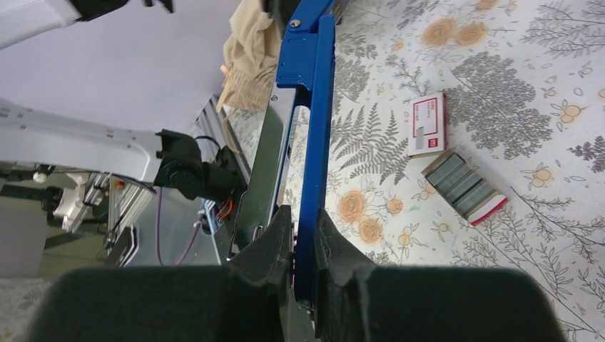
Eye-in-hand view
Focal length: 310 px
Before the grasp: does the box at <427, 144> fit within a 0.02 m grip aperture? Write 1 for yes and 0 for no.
0
